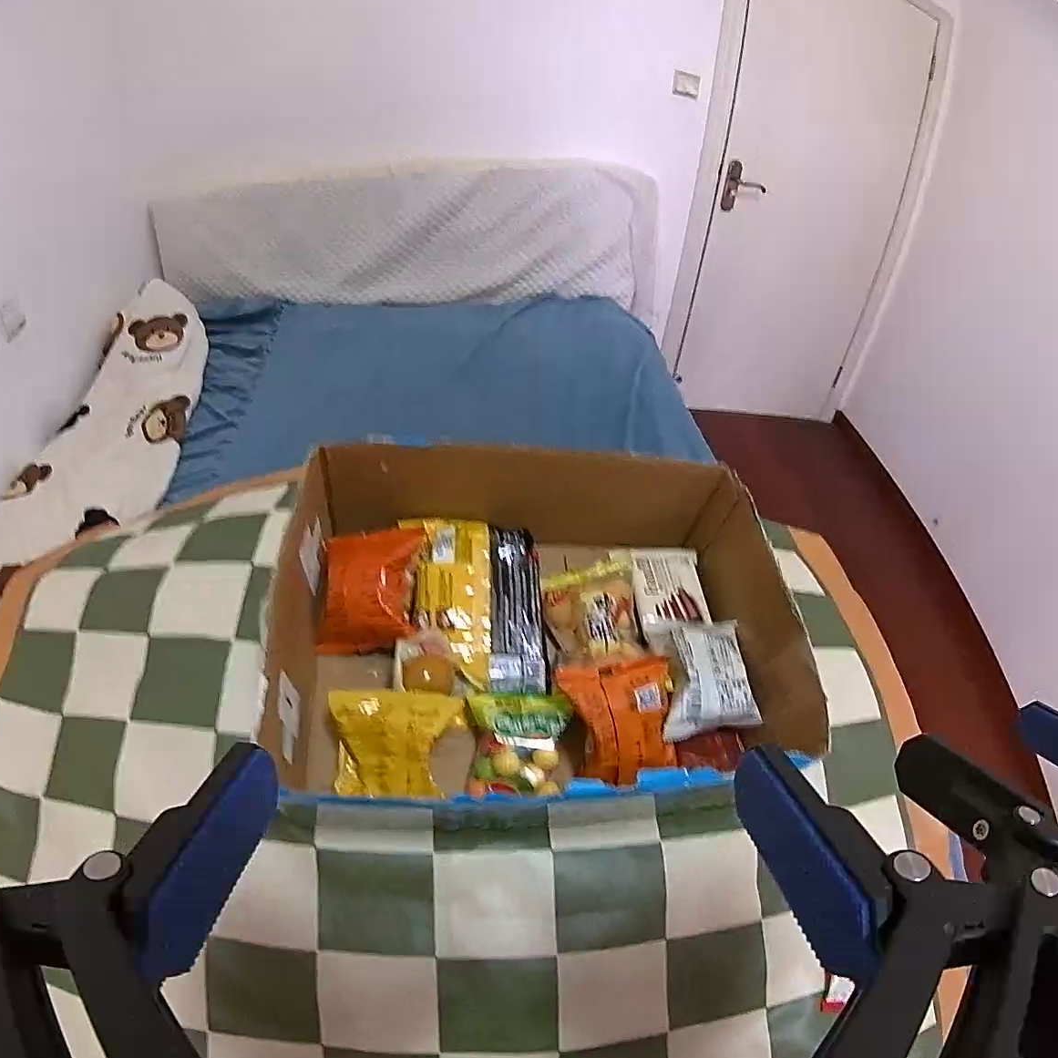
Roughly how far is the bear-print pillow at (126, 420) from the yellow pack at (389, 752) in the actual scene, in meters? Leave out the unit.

1.121

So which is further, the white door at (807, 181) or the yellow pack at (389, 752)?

white door

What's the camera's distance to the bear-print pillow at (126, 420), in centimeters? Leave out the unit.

99.4

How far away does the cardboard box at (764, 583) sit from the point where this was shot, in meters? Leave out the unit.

0.377

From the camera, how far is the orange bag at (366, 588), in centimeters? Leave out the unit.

36.8

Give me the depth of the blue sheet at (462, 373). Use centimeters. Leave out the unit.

124.7

